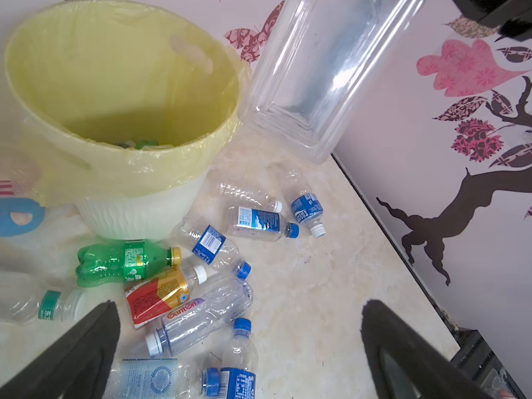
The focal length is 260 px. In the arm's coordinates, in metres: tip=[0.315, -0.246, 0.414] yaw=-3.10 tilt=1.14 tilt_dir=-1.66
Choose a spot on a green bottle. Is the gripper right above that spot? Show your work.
Green bottle: at (116, 260)
Where the gripper would land: (163, 366)
Gap right in the picture ~ -0.095 m
Gap up in the picture ~ 0.128 m
Picture right, in the arm's axes = (cos(yaw), sin(yaw)) = (cos(-3.10), sin(-3.10)) = (-0.999, -0.042)
Picture up, in the arm's axes = (-sin(yaw), cos(yaw)) = (0.042, -0.999)
Move = gap right * picture right + gap up * picture up = -0.095 * (-0.999, -0.042) + 0.128 * (0.042, -0.999) = (0.100, -0.124) m
Goal = tip + move = (0.315, -0.246) + (0.100, -0.124) = (0.415, -0.370) m
Distance to move = sqrt(0.100**2 + (-0.124)**2) = 0.159 m
Lined up (within 0.02 m)? 0.159 >= 0.02, so no
